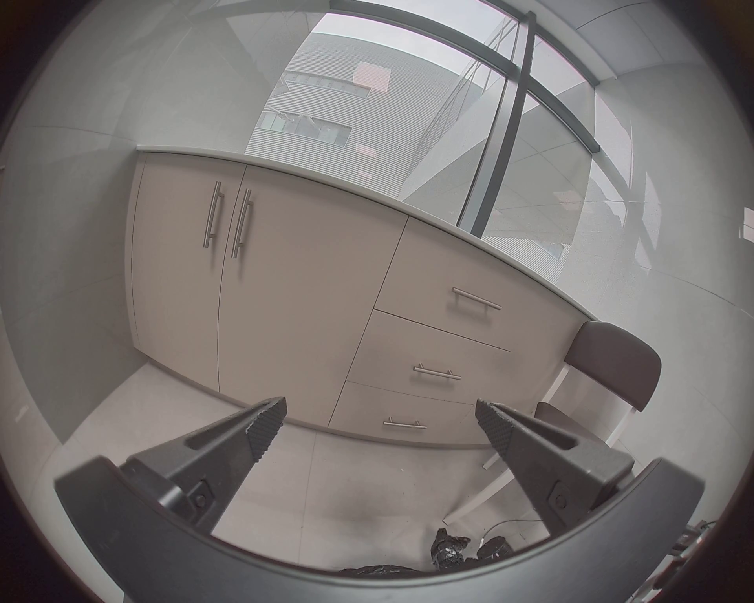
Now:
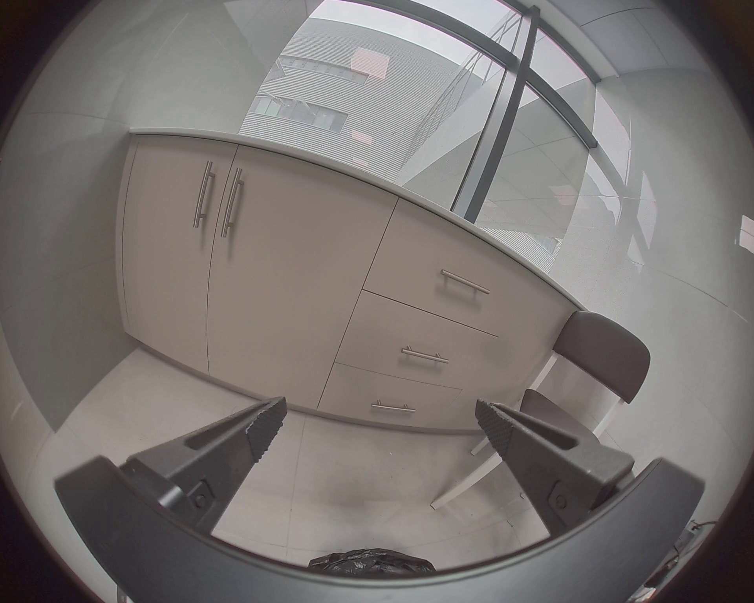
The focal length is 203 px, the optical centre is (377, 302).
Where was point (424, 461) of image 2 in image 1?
[436, 476]
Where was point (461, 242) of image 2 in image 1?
[471, 258]
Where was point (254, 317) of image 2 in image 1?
[265, 336]
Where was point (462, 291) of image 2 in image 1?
[473, 307]
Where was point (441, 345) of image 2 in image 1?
[453, 362]
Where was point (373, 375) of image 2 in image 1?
[384, 393]
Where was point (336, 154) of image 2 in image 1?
[342, 170]
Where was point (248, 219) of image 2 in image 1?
[258, 240]
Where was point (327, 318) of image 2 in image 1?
[338, 337]
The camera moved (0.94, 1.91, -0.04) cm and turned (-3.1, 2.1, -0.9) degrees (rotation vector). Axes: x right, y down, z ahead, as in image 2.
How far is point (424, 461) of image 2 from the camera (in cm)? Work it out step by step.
Match in image 1: (436, 476)
Lens distortion: too large to triangulate
Depth by eye ≈ 66.5 cm
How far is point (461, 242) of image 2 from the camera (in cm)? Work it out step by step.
Match in image 1: (471, 258)
Lens distortion: small
Without the rotation = (471, 258) rotated by (3.1, -2.1, 0.9) degrees = (464, 249)
Disparity in y = 249 − 242 = 7 px, too small to triangulate
Depth by eye ≈ 44.5 cm
